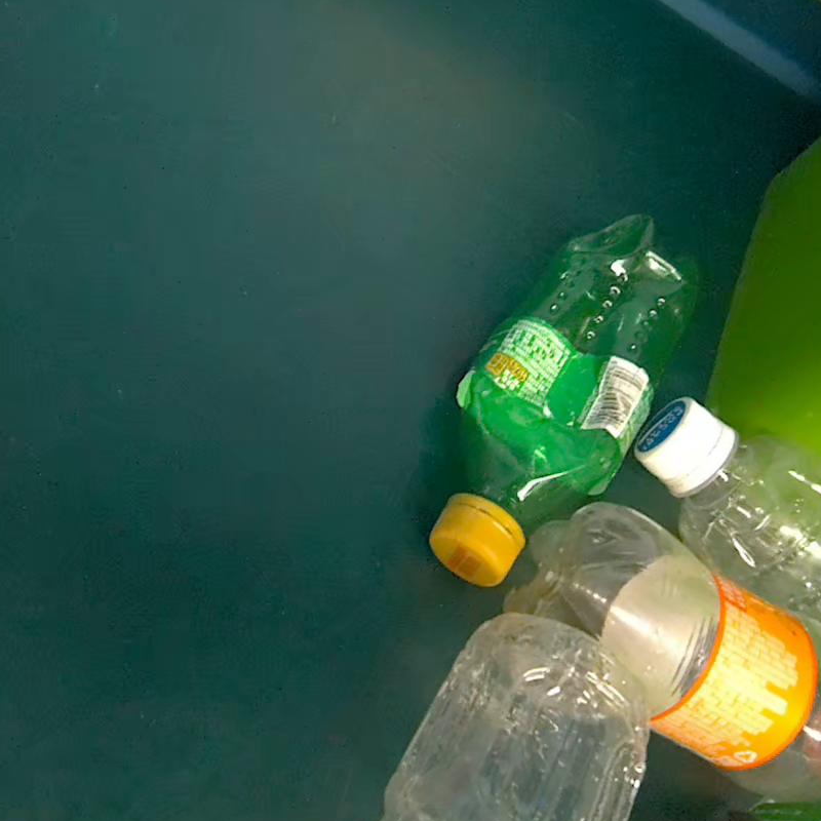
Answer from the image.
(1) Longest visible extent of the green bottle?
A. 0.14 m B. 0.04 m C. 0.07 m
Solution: A
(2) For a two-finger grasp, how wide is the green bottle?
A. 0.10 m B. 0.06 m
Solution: B
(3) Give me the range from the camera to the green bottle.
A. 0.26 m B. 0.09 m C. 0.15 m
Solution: A
